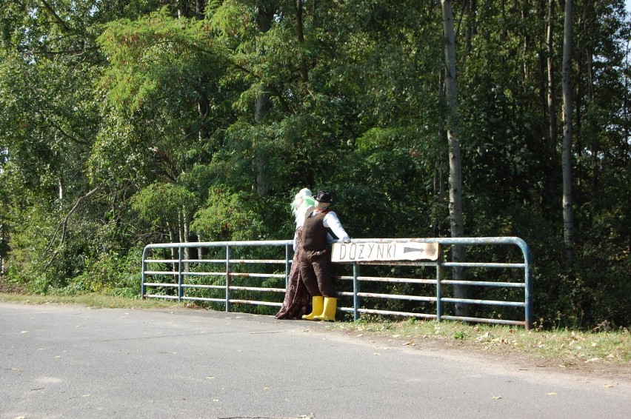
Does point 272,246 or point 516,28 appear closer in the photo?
point 272,246

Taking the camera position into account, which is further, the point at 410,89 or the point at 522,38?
the point at 522,38

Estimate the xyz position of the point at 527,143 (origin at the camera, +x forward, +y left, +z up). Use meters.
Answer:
(22.56, -6.66, 2.06)

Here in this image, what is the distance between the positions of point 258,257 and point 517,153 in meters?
9.08

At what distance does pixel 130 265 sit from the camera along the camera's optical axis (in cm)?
2173

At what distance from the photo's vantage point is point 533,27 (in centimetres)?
2480

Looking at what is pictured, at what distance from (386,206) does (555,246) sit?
514cm

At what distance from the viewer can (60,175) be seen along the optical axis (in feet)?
80.5

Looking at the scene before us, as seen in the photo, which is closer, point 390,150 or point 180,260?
point 180,260

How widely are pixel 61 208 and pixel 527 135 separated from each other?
15799 mm

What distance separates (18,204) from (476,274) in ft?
67.2

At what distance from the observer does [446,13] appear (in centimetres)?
1655

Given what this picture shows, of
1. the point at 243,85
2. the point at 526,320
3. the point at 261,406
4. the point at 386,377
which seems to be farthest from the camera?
the point at 243,85

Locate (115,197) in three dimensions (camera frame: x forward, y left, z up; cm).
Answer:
(2280, 635, 39)

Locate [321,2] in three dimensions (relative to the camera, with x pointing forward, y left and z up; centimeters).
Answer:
(1864, -14, 537)

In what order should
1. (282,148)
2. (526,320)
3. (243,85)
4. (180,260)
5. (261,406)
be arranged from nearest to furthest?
(261,406), (526,320), (180,260), (282,148), (243,85)

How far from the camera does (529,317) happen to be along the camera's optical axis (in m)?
8.70

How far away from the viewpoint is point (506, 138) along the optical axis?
72.3ft

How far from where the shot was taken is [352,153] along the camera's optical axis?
1891 cm

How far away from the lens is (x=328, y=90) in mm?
19875

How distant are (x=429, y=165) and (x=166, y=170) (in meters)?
7.85

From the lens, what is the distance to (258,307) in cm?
1706

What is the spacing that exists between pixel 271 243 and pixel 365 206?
7105mm
